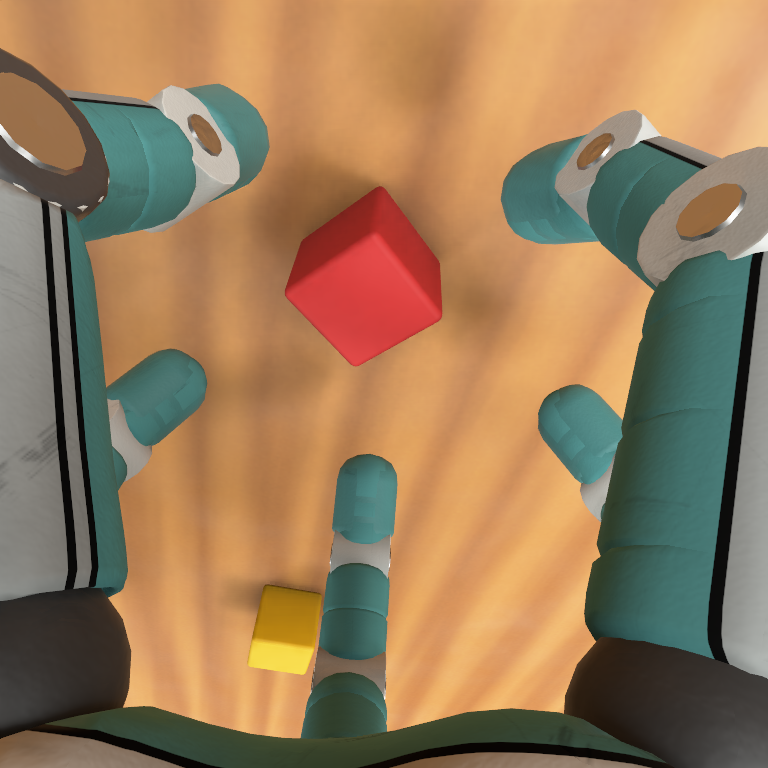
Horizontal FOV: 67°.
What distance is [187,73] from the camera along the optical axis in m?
0.14

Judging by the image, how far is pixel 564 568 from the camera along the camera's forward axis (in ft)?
0.89

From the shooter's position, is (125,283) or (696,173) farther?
(125,283)

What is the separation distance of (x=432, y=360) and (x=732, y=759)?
162 millimetres

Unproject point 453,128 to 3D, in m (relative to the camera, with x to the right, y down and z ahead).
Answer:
(0.018, -0.064, 0.146)

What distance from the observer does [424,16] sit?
13.1 cm

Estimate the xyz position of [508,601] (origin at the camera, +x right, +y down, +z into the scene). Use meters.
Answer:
(0.063, 0.110, 0.293)

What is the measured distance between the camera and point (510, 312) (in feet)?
0.59

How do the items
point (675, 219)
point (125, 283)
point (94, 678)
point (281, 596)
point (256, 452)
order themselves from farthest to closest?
point (281, 596) → point (256, 452) → point (125, 283) → point (675, 219) → point (94, 678)

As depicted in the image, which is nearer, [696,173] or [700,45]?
[696,173]

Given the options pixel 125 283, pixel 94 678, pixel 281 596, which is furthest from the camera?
pixel 281 596

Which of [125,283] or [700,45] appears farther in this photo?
[125,283]

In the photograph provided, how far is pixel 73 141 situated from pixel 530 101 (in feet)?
0.38

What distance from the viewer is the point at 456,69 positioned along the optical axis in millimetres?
138

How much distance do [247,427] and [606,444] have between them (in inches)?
5.24

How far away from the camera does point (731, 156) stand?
0.06 meters

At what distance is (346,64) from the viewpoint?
138 millimetres

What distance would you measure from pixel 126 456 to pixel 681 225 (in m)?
0.12

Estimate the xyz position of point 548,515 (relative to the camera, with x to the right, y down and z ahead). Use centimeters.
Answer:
(7.0, 5.6, 24.6)

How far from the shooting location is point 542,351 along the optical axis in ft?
0.62

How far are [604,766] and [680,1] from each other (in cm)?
15.0

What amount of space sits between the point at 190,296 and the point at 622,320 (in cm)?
13.6

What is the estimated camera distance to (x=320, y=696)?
0.13 meters
